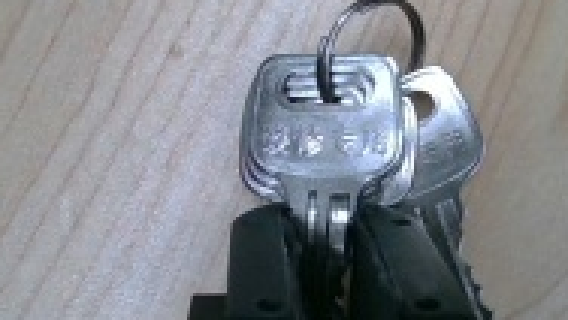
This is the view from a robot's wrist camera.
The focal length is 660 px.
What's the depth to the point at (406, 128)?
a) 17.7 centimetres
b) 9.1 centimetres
b) 9.1 centimetres

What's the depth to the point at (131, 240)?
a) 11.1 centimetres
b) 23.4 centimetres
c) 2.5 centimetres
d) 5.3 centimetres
a) 11.1 centimetres

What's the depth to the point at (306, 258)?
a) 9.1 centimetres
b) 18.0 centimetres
a) 9.1 centimetres

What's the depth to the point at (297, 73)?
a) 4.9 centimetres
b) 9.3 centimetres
b) 9.3 centimetres

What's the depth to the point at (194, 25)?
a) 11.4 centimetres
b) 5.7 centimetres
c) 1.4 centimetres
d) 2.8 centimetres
a) 11.4 centimetres

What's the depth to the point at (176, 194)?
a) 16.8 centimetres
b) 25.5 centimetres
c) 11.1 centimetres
c) 11.1 centimetres

